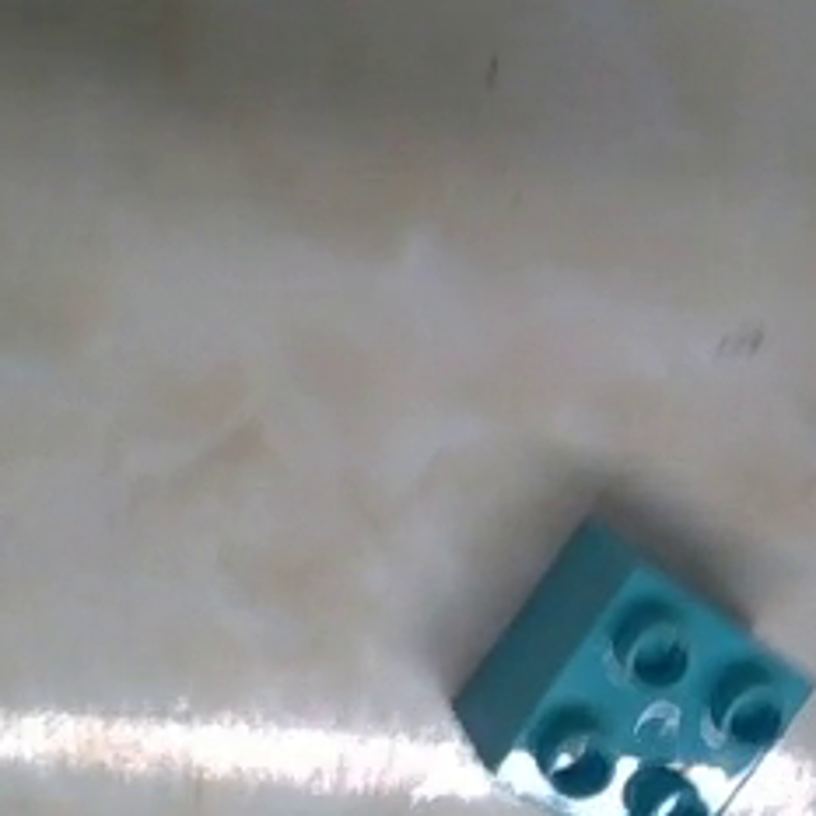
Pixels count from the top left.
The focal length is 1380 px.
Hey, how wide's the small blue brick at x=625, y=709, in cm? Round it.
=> It's about 4 cm across.
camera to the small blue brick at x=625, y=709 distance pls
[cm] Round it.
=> Somewhere near 17 cm.
